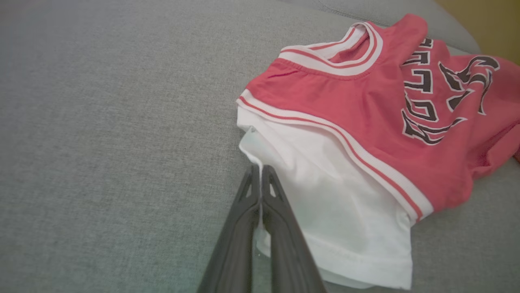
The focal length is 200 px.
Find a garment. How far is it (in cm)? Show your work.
Pixel: (380, 118)
Edges: (277, 58), (460, 203)
Apparent span = sqrt((460 - 277)**2 + (203 - 58)**2) = 233 px
Real span ~ 18.6 cm
Depth = focal length * real span / apparent span = 200 * 18.6 / 233 = 16.0 cm
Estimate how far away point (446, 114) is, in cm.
17.7
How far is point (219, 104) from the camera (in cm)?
16.0
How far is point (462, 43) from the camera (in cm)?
51.7
